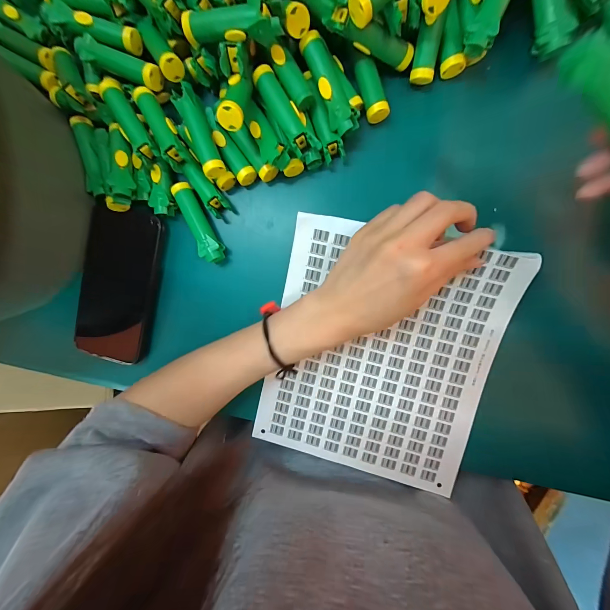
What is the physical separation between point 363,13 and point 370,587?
0.393m

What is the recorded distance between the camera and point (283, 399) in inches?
11.67

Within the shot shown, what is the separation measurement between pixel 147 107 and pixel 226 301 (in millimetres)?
209

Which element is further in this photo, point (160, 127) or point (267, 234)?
point (267, 234)

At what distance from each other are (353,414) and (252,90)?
31.7 cm

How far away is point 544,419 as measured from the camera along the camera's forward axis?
0.353 meters

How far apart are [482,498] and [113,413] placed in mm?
353

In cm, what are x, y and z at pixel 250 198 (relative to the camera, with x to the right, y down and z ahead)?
(-5.8, -11.4, 29.9)

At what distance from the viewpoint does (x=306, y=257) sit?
0.897ft

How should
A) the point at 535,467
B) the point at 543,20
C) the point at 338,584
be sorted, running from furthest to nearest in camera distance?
the point at 535,467 → the point at 543,20 → the point at 338,584

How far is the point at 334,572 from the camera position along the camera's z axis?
0.615ft

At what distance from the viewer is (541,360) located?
35.1cm

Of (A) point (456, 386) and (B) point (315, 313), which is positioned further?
(A) point (456, 386)

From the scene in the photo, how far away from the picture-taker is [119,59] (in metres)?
0.257

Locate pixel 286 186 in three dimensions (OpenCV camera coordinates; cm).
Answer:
(-1.9, -12.4, 29.2)

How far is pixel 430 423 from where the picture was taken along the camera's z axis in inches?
10.95

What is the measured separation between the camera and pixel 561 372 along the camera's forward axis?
13.00 inches

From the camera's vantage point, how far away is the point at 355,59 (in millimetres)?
247

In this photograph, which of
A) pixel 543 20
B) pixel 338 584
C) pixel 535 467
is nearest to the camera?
pixel 338 584

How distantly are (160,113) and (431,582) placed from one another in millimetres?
423

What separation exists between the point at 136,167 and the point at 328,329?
9.67 inches

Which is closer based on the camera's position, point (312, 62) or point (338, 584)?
point (338, 584)

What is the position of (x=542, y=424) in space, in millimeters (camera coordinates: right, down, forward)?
(301, 152, 356)
